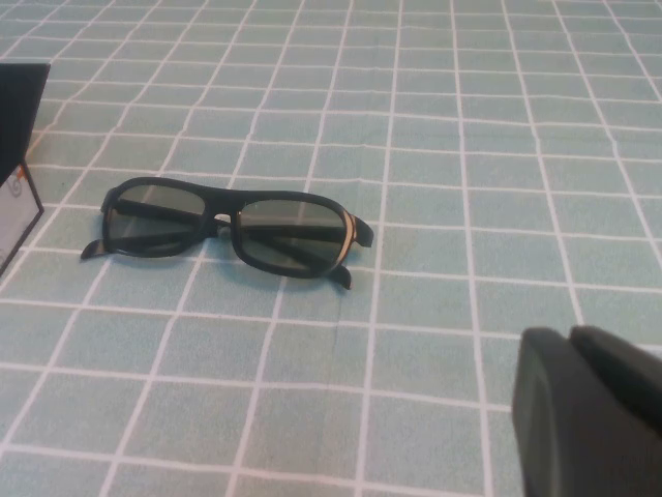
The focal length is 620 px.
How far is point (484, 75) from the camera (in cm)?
48.9
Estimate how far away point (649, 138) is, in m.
0.414
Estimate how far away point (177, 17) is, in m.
0.600
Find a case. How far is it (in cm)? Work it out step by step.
Location: (19, 124)
Edges: (25, 63), (25, 239)
Size in pixels = 239 − 63 = 176 px
Real size ≈ 9.8 cm
Depth = focal length × real size / size in pixels = 620 × 9.8 / 176 = 34.5 cm
